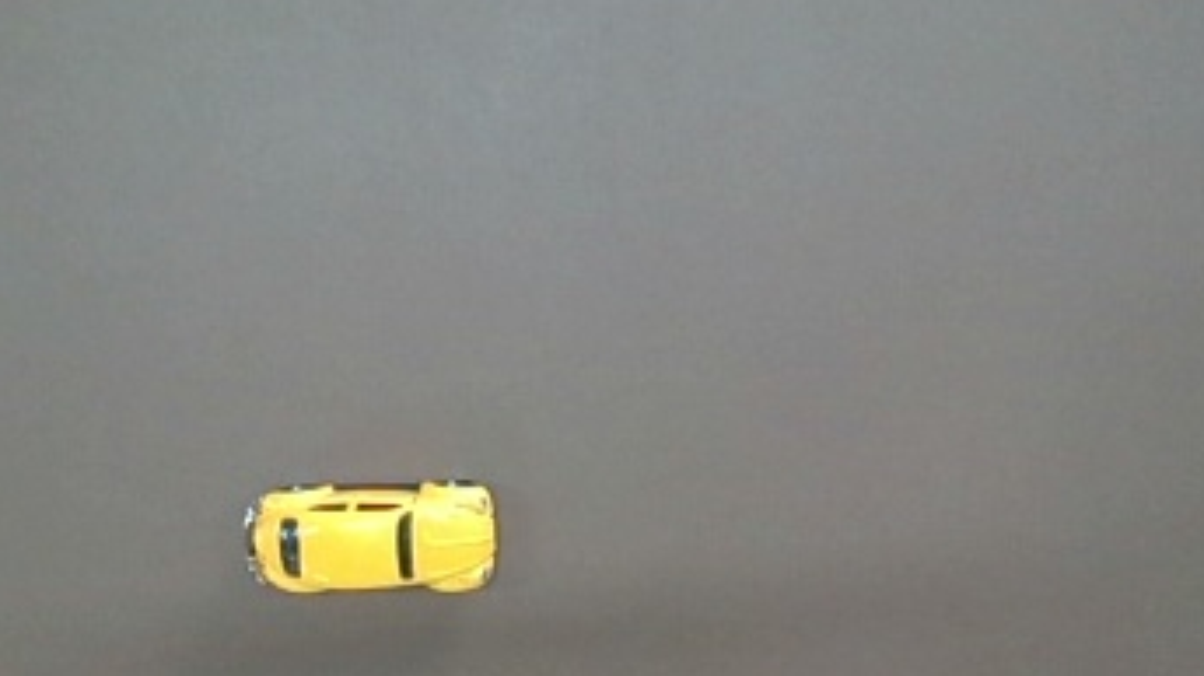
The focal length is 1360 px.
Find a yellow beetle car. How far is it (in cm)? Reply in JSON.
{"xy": [334, 537], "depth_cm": 58.3}
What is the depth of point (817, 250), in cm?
59.8
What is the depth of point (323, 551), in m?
0.584
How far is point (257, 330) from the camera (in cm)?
59.7
